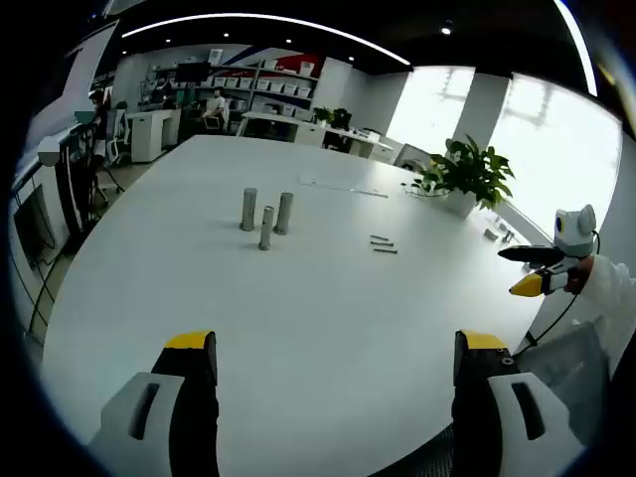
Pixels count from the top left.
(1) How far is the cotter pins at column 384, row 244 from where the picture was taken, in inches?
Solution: About 15.5 inches
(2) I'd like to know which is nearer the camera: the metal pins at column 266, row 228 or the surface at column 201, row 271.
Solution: The surface at column 201, row 271
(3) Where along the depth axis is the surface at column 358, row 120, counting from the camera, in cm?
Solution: About 478.4 centimetres
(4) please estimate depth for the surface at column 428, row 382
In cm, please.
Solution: About 17.9 centimetres
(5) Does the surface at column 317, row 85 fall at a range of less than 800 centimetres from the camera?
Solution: Yes
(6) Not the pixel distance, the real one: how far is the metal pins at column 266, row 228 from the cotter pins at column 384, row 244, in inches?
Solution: About 8.9 inches
